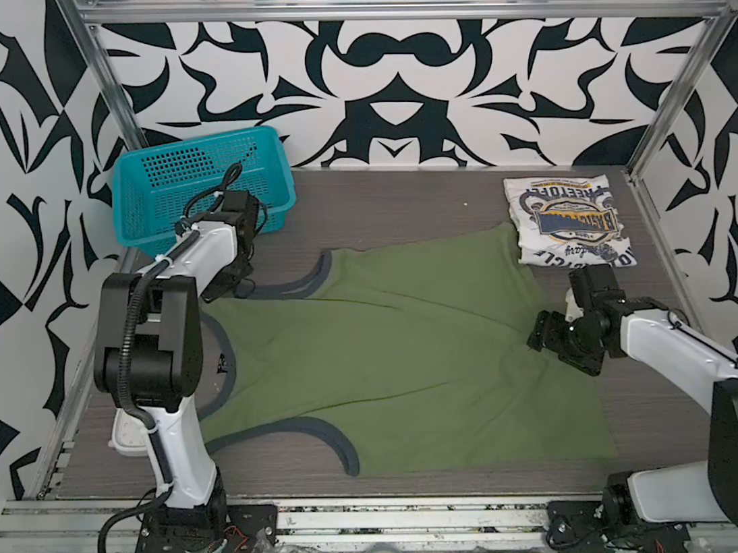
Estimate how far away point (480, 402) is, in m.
0.869
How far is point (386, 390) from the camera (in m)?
0.884
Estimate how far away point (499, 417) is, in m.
0.854
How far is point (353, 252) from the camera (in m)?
1.061
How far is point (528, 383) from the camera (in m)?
0.890
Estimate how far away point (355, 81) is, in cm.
110.0
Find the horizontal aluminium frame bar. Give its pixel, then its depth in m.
(481, 8), 0.953 m
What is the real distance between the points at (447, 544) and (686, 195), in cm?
84.4
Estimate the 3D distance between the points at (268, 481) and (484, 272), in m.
0.551
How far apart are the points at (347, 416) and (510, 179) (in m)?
0.641
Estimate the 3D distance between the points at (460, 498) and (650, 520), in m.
0.271
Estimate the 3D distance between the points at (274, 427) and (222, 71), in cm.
71.2
